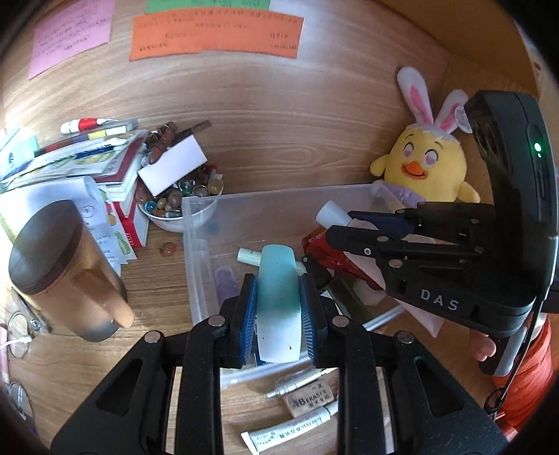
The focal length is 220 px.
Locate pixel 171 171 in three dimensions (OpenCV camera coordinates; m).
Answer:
(-0.114, -0.058, 0.200)

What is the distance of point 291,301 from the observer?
0.11 m

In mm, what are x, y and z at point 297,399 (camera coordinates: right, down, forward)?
(15, 143, 135)

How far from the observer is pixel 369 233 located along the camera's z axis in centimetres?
13.2

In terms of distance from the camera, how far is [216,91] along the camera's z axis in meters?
0.22

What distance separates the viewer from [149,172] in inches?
7.46

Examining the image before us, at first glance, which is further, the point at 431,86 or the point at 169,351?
the point at 431,86

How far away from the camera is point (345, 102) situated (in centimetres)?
28.1

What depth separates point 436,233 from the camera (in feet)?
0.44

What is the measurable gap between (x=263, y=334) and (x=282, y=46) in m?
0.30

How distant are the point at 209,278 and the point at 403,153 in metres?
0.34

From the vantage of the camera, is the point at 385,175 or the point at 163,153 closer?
the point at 163,153

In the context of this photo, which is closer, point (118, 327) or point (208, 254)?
point (118, 327)

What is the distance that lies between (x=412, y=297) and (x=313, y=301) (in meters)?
0.05

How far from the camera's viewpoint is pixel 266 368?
0.10m

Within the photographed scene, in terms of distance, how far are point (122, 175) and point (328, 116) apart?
28.6 cm

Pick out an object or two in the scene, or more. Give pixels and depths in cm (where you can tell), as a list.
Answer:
- bench (153, 277): 20.7 cm
- teal-and-white tube (278, 305): 10.6 cm
- purple tube (223, 287): 19.0 cm
- eraser (311, 399): 13.6 cm
- small white tube (290, 429)
- clear plastic bin (195, 266)

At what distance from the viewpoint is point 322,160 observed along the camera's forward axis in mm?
348
